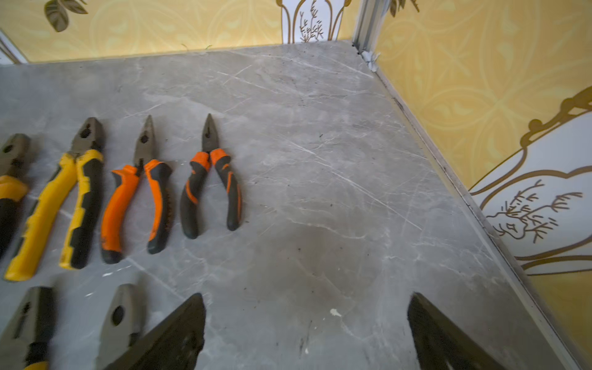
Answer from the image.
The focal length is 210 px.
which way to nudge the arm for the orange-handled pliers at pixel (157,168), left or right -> Left, no doubt.
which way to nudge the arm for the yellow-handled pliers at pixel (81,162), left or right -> Left, no doubt.
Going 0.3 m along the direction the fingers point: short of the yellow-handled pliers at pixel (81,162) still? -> No.
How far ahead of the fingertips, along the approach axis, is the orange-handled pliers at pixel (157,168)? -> Approximately 14 cm.
